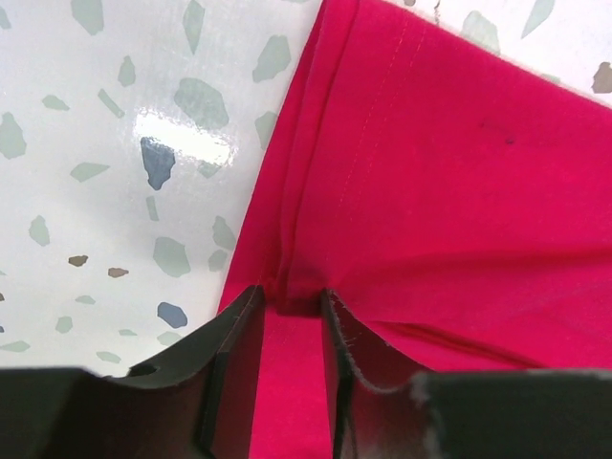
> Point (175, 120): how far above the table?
0.0 cm.
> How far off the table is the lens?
13.8 cm.
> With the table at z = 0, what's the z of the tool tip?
1.6 cm.
